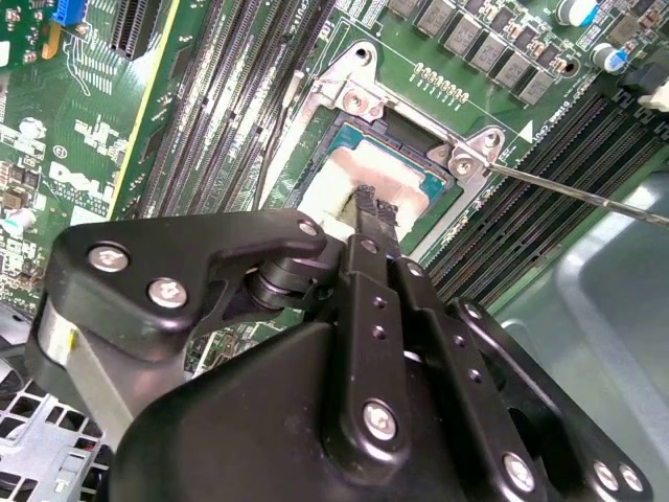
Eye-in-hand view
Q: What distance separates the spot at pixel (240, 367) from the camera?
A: 0.068 m.
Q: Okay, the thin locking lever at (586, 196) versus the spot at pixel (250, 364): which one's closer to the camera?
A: The spot at pixel (250, 364).
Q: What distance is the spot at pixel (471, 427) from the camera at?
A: 0.071 m.
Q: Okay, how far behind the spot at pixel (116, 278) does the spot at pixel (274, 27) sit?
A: 0.064 m.
